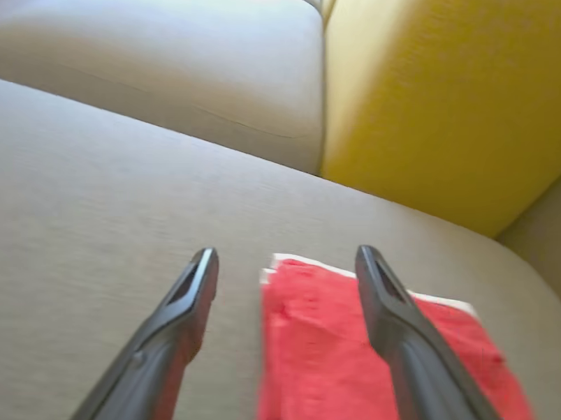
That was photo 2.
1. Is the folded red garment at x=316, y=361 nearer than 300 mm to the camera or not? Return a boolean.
True
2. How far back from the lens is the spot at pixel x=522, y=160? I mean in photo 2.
About 471 mm
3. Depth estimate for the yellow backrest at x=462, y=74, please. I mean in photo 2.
About 444 mm
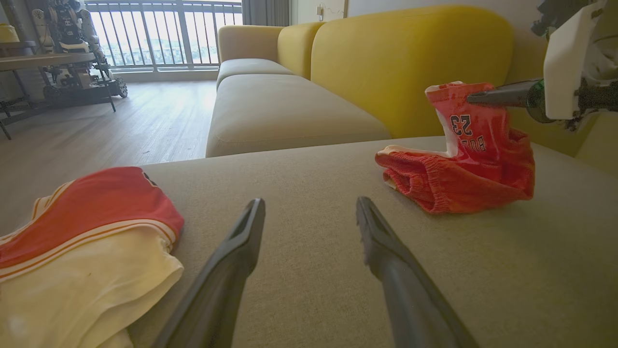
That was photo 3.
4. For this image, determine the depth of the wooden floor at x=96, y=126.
About 1694 mm
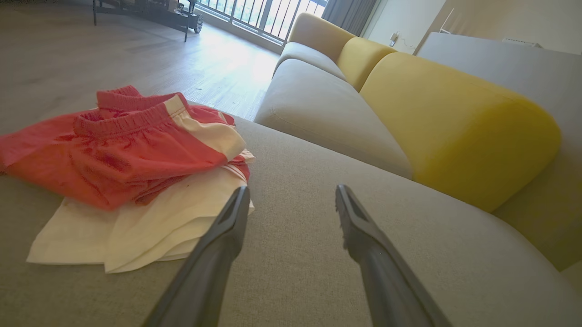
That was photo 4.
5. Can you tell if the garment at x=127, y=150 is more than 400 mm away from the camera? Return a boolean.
False
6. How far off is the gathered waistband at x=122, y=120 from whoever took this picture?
About 200 mm
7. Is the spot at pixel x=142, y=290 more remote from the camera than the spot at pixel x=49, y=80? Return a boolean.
False
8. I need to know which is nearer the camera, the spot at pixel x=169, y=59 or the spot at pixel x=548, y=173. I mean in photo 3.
The spot at pixel x=548, y=173
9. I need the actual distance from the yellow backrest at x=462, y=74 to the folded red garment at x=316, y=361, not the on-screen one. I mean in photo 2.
About 413 mm
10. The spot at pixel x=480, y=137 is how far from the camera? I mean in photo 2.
About 470 mm
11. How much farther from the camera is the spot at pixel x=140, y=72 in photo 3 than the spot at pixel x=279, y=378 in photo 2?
2990 mm
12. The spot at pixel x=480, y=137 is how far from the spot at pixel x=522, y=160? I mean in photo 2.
About 68 mm
